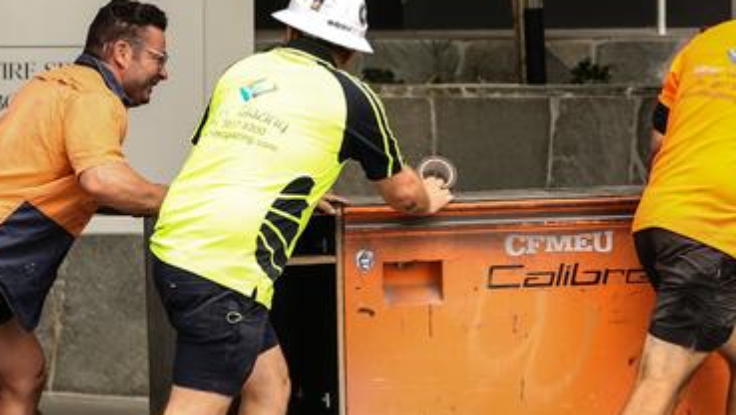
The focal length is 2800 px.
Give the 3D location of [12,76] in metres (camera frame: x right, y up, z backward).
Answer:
(-1.70, 0.63, -13.40)

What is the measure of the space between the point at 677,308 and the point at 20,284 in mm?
2055

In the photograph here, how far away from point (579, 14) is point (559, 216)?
697cm

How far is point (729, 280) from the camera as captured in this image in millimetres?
8637

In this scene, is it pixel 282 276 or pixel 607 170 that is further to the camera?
pixel 607 170

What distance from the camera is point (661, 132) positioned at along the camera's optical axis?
9.13m

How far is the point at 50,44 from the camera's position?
1342cm

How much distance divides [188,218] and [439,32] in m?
7.16

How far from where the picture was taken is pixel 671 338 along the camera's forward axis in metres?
8.62

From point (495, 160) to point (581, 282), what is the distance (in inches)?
179

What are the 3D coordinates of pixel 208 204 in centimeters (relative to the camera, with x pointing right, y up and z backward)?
(-48, 1, -834)

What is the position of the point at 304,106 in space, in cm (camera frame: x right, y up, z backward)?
(-19, 30, -839)

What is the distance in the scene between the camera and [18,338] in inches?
358

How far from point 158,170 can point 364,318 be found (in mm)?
4866

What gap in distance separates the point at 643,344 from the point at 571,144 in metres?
4.62

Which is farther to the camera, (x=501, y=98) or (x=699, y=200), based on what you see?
(x=501, y=98)

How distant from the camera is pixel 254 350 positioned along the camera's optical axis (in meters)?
8.39

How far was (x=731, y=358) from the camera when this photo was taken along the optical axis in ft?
28.8

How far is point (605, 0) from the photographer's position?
15.7m

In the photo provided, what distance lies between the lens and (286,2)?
1579 centimetres

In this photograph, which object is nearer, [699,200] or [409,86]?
[699,200]
